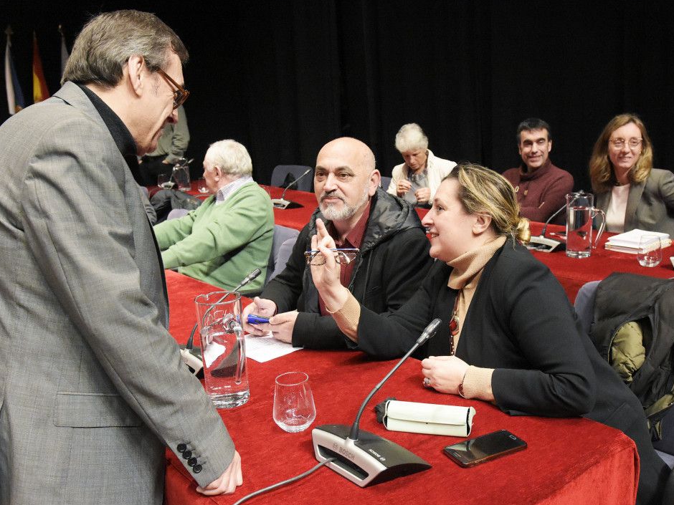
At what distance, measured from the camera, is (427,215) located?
1.79 metres

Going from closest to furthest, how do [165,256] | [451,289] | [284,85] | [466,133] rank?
1. [451,289]
2. [165,256]
3. [466,133]
4. [284,85]

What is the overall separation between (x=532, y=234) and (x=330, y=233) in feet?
4.55

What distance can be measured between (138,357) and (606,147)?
314 centimetres

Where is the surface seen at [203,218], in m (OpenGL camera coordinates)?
(-0.70, 0.18, -3.55)

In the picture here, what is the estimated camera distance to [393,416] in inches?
53.2

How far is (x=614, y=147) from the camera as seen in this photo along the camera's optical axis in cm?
351

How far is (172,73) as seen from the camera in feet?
4.16

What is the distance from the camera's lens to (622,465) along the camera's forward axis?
50.2 inches

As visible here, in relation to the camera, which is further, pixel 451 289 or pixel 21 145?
pixel 451 289

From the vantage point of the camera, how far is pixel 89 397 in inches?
45.1

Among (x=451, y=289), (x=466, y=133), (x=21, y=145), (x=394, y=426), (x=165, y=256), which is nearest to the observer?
(x=21, y=145)

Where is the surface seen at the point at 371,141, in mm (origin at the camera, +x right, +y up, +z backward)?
(356, 1162, -7044)

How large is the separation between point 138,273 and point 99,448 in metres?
0.32

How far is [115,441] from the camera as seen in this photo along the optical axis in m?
1.18

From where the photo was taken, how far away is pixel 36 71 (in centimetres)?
841

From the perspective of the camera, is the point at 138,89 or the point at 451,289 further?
the point at 451,289

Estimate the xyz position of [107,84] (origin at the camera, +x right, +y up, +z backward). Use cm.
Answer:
(-42, 30, -122)

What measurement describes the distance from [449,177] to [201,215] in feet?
6.89

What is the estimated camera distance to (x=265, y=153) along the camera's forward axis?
8882 mm

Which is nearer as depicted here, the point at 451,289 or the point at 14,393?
the point at 14,393

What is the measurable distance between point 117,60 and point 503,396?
100 cm

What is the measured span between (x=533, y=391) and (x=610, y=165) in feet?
8.46
